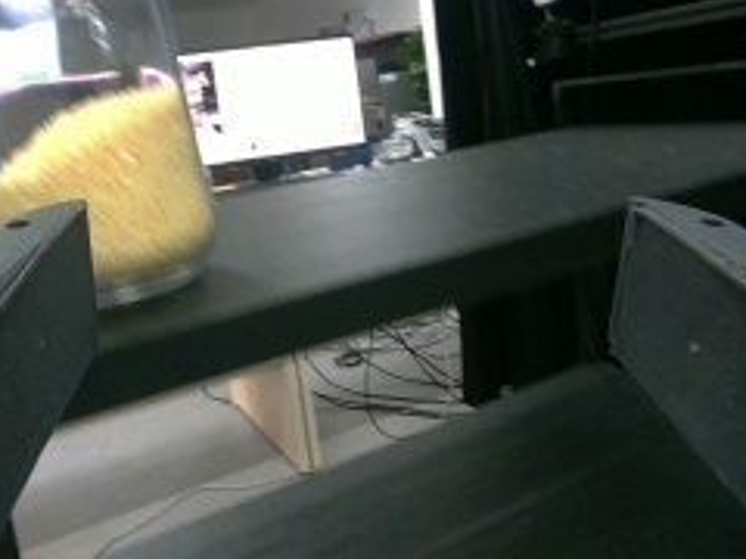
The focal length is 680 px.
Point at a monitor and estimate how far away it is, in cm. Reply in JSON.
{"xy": [271, 91], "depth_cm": 186.0}
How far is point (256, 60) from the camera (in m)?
1.855
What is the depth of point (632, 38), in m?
1.134
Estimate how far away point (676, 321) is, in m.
0.090
